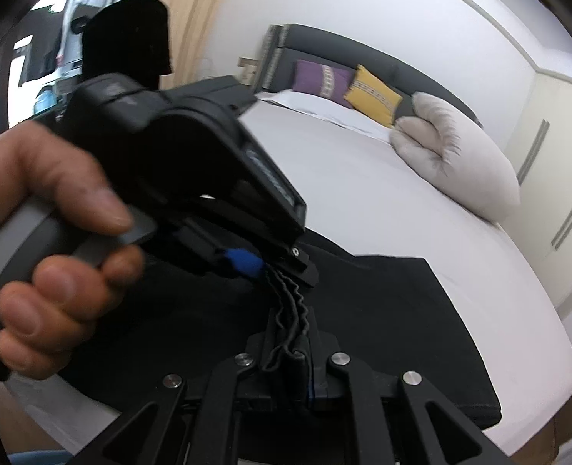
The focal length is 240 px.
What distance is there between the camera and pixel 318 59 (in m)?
1.359

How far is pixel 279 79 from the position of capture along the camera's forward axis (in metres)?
1.494

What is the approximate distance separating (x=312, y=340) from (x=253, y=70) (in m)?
2.055

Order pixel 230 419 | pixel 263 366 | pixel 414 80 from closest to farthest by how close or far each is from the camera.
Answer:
pixel 230 419, pixel 263 366, pixel 414 80

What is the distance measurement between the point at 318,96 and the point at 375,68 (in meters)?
0.519

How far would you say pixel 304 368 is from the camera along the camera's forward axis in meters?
0.078

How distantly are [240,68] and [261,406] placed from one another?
2.155 metres

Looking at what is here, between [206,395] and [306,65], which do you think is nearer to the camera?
[206,395]

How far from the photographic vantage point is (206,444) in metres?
0.040

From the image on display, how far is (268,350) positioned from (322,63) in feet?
5.974

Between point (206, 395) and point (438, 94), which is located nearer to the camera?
point (206, 395)

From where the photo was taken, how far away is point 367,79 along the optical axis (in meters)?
1.300

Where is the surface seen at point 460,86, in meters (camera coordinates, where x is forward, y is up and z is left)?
(1.261, 1.239, -1.409)

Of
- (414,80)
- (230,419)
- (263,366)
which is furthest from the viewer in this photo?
(414,80)

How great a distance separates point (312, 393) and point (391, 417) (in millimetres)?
32

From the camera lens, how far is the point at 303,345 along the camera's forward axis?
93mm

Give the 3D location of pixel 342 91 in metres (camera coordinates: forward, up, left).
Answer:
(1.339, 0.939, -0.367)

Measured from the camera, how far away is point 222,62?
1588 mm

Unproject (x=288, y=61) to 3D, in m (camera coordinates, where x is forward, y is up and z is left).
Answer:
(1.402, 1.256, -0.013)

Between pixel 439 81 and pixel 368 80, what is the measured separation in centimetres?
67.6

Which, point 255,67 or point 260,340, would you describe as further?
point 255,67

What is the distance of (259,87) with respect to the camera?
5.152ft

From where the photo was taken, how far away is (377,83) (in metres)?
1.295
